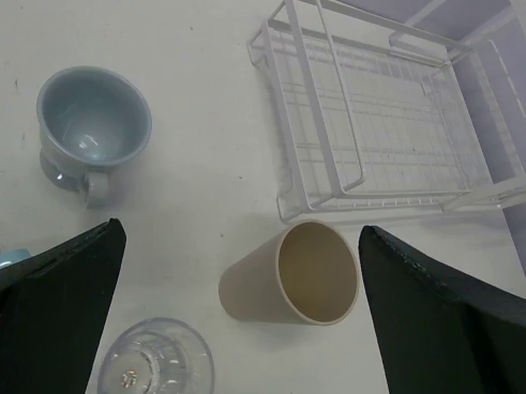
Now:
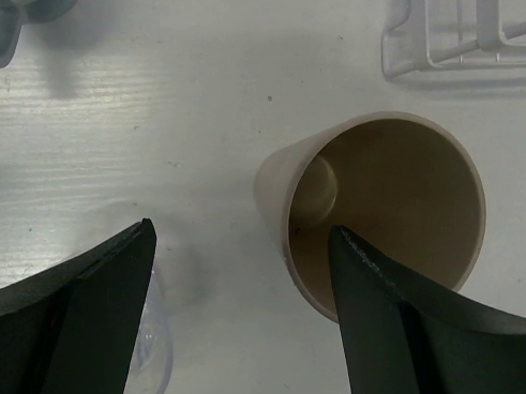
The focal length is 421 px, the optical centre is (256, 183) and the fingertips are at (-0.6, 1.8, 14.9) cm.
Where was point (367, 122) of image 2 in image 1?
[299, 224]
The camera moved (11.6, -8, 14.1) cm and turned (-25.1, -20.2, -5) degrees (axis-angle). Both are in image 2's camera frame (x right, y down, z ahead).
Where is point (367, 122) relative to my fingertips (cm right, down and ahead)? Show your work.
In image 1: (299, 224)
Lens distortion: small
With the camera's turn undone = (299, 224) rotated by (25.1, 20.2, 5) degrees = (476, 37)
Shift in x = 476 - 367 = 109 px
Pixels from centre = 476 - 256 = 220 px
Depth = (focal length * move right - pixels from centre * move ahead) / shift = (421 * 11.6 - 220 * 14.1) / 109 = (4883.6 - 3102) / 109 = 1781.6 / 109 = 16.3 cm
Right of the camera = (x - centre x) * depth / focal length = (367 - 256) * 16.3 / 421 = 4.3 cm
Down from the camera = (y - centre y) * depth / focal length = (122 - 183) * 16.3 / 421 = -2.4 cm
From the fingertips = (right, down, depth) - fingertips = (4.3, -2.4, 16.3) - (-0.6, 1.8, 14.9) = (4.9, -4.2, 1.4) cm
Between the fingers? no
